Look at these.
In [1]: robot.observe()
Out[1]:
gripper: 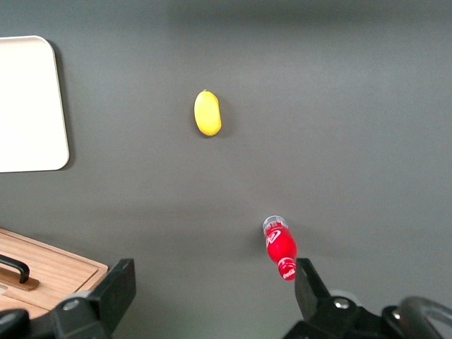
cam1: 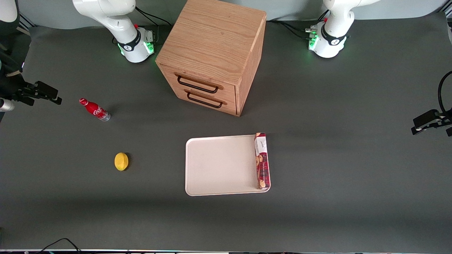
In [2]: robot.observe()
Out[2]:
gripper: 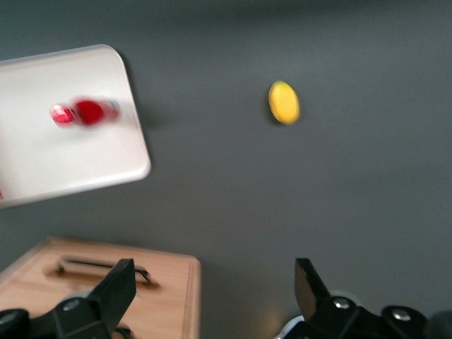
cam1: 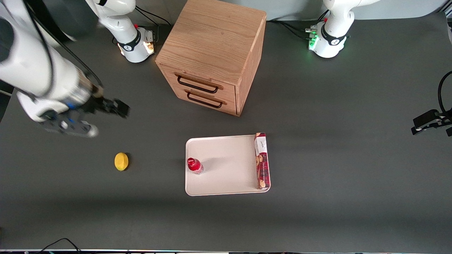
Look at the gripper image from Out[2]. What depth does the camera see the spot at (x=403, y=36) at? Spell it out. fifty-seven centimetres
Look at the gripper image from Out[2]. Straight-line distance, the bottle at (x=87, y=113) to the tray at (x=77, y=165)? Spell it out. seventeen centimetres
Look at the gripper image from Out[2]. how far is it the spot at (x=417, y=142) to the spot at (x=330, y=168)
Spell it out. twenty-two centimetres
